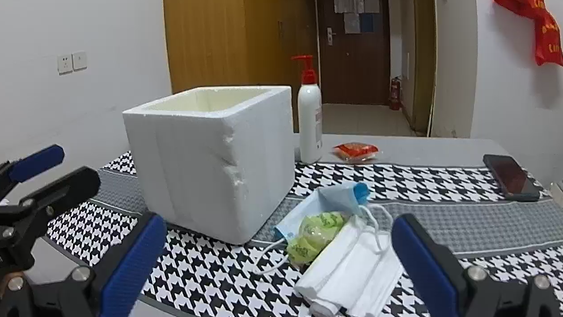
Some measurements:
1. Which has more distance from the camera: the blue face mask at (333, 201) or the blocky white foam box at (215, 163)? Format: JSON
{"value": "blue face mask"}
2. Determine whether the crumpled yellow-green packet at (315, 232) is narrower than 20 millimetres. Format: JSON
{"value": false}
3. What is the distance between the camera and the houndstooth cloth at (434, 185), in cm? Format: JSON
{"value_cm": 39.4}
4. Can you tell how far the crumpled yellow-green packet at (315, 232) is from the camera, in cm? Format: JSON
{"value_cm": 27.1}
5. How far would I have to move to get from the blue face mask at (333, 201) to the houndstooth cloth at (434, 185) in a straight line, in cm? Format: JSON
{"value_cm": 19.7}
